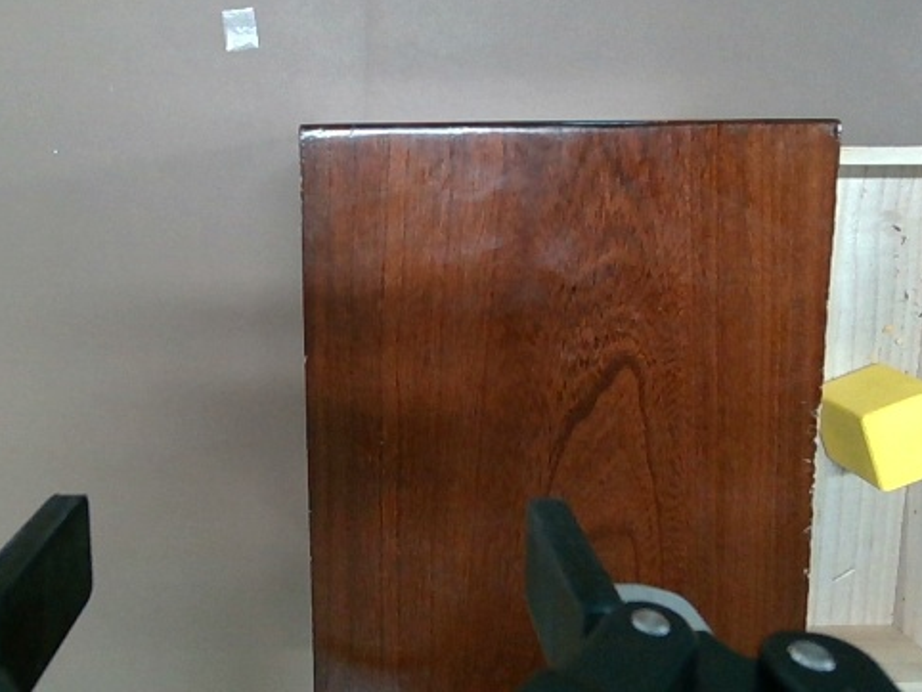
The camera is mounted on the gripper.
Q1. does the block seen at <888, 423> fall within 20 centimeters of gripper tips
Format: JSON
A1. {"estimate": false}

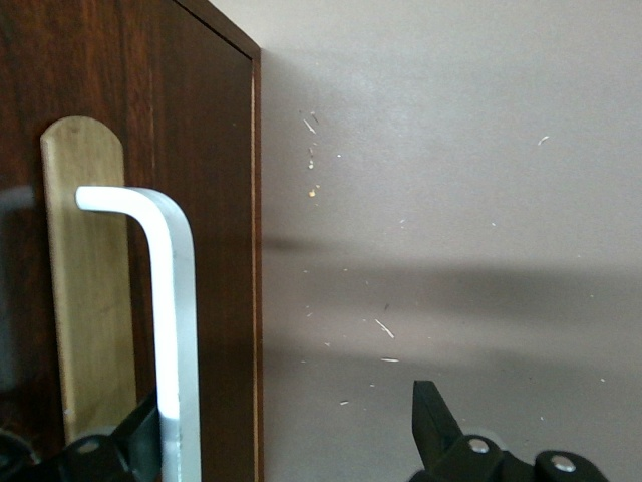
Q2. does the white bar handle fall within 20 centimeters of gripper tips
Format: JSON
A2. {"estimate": true}

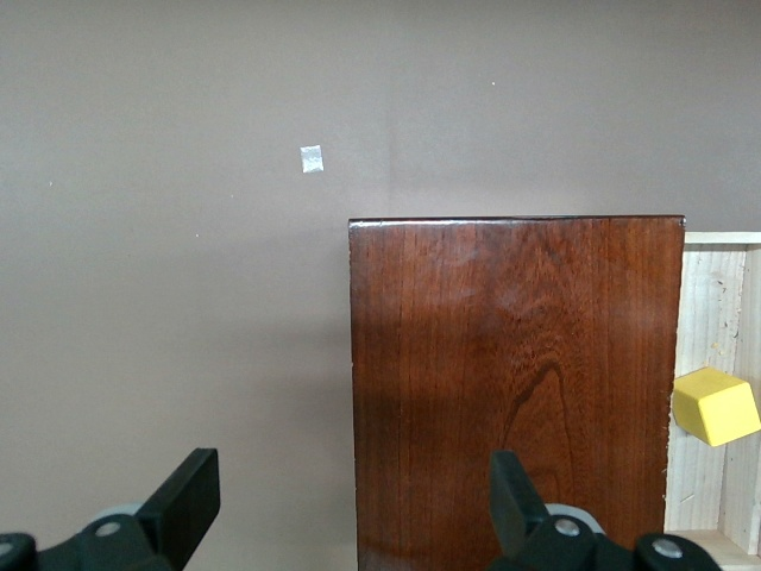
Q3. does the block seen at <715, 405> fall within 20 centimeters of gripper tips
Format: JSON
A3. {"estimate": false}

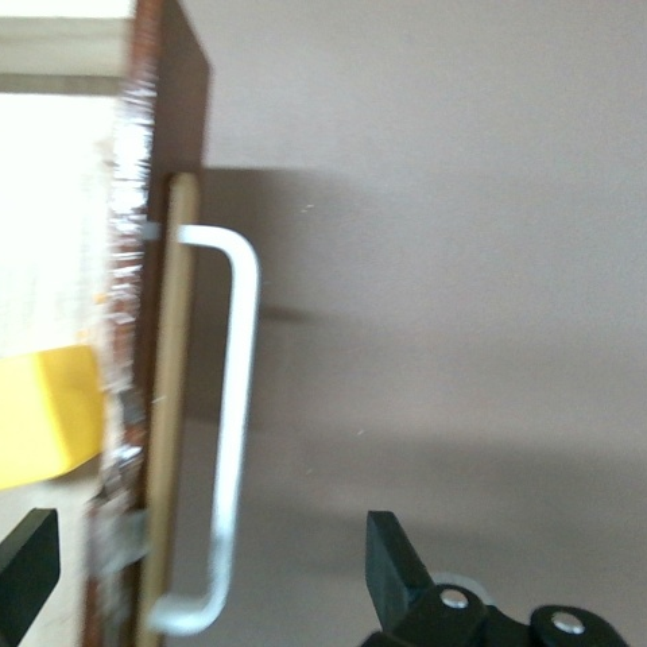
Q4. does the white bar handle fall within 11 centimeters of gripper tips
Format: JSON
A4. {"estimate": true}

